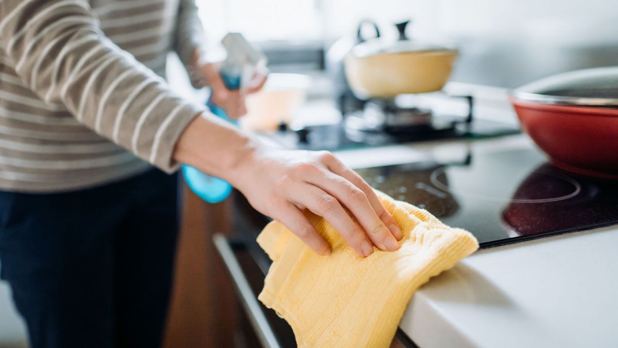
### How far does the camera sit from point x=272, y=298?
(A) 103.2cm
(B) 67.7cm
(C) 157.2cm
(B)

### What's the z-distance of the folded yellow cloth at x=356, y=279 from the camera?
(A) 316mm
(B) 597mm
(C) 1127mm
(B)

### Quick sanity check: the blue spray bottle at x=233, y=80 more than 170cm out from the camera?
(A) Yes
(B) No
(B)

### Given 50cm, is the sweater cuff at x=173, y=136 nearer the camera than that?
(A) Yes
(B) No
(B)

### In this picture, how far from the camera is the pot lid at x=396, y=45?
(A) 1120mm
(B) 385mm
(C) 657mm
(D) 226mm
(A)

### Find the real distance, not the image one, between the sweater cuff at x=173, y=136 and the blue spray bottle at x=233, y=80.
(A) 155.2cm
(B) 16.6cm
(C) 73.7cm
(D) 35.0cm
(D)

